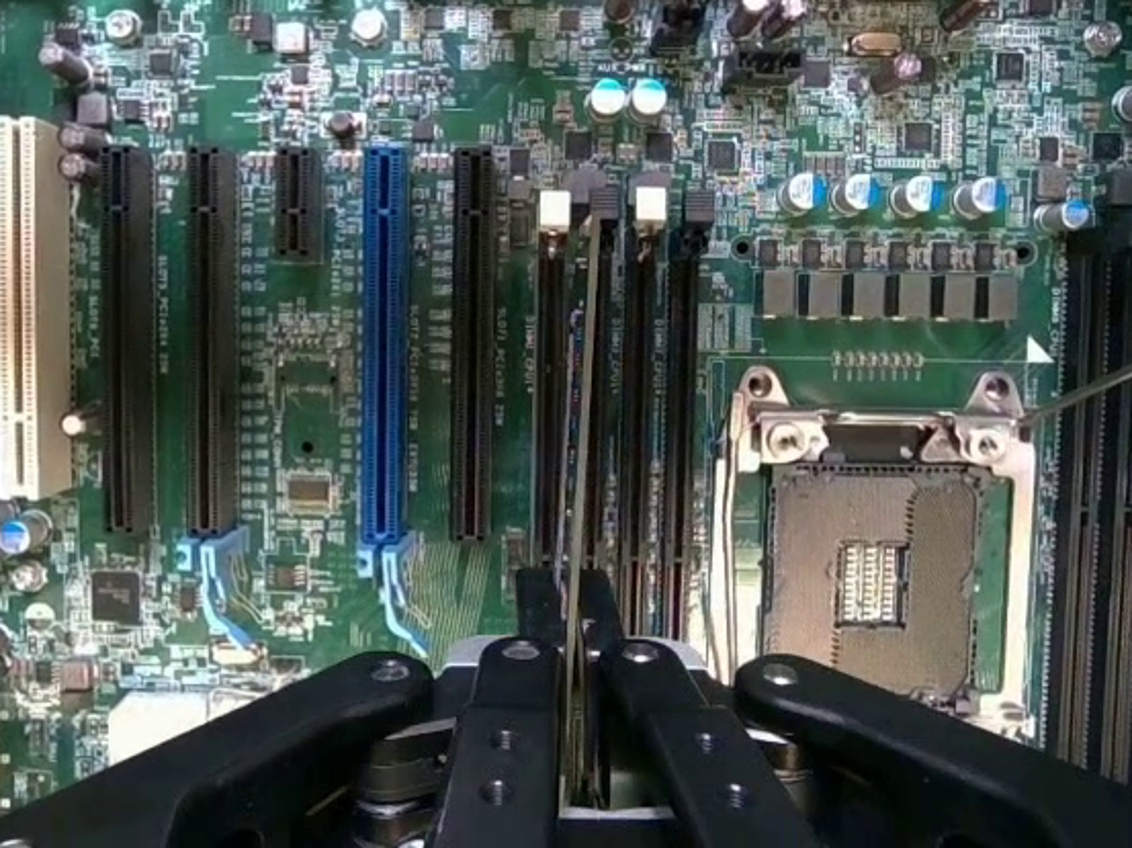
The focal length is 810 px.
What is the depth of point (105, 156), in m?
0.181
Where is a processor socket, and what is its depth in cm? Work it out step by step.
Pixel: (881, 564)
Edges: (713, 539), (1032, 554)
Span in pixels = √((1032 - 713)² + (554 - 539)²) = 319 px
Real span ≈ 7.7 cm
Depth = focal length · real span / span in pixels = 810 · 7.7 / 319 = 19.6 cm
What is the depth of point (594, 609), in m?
0.137
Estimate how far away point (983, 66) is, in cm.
18.7
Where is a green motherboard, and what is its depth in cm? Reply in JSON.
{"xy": [320, 398], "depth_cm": 19.4}
